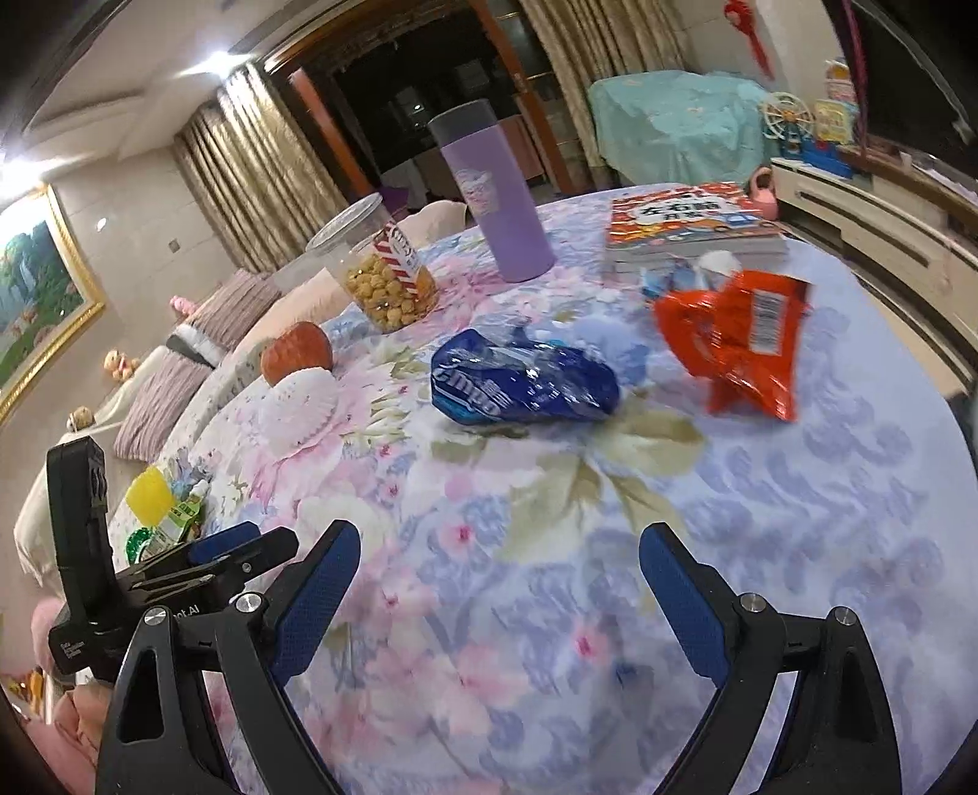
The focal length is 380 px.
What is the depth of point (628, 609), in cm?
12.6
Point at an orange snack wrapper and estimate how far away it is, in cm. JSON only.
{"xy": [735, 335], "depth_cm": 14.3}
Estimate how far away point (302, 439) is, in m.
0.31
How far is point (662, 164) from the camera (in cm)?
128.8
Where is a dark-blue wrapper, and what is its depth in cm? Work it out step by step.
Position in the image: (483, 382)
Opposite edges: (524, 332), (525, 422)
Size in pixels = √((525 - 524)² + (422 - 332)²) = 90 px
Actual size ≈ 4.7 cm
Distance = focal length × actual size / size in pixels = 380 × 4.7 / 90 = 19.8 cm
